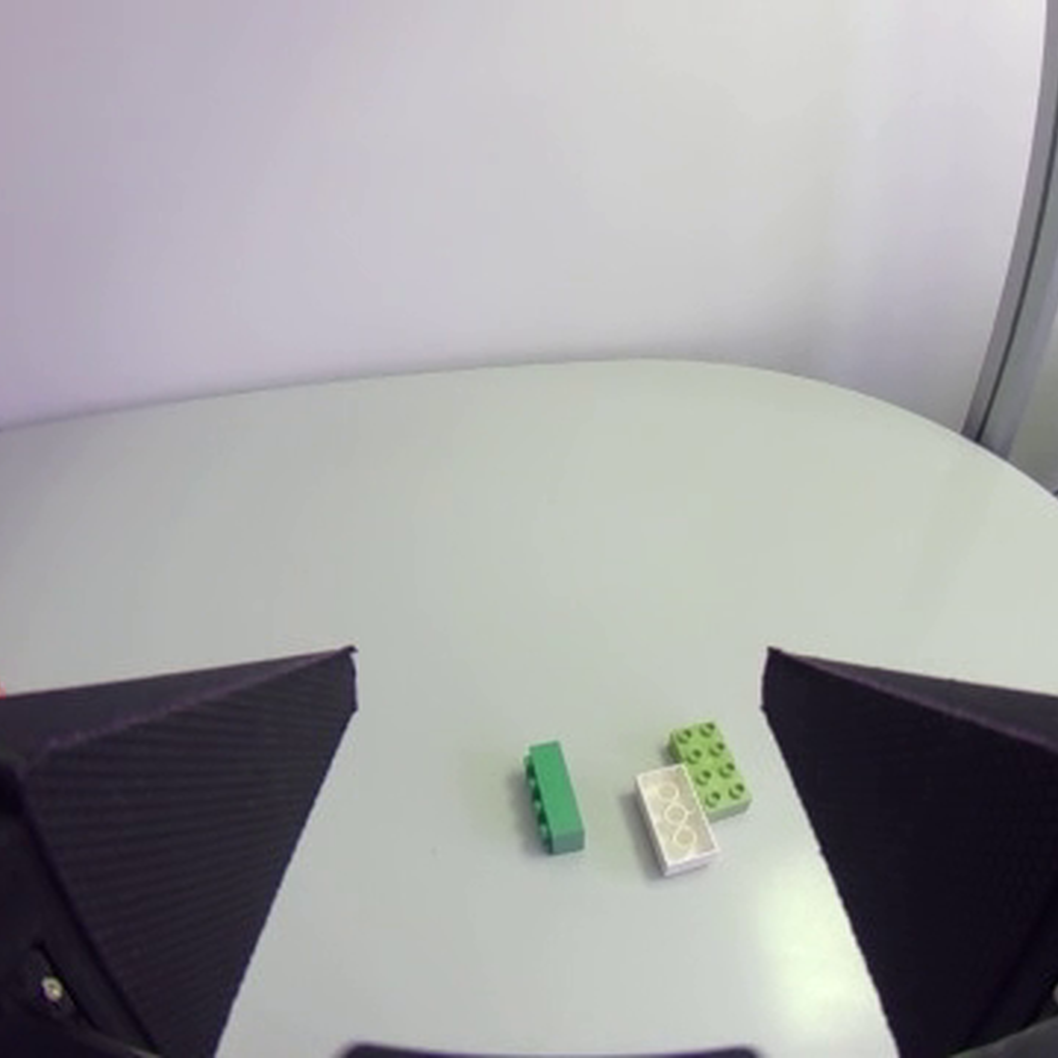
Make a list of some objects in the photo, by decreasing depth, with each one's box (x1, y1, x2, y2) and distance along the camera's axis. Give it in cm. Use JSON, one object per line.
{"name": "light green toy brick", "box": [670, 723, 752, 820], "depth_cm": 36.7}
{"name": "white toy brick", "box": [635, 764, 717, 876], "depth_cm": 36.1}
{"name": "dark green toy brick", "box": [526, 741, 585, 855], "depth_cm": 34.3}

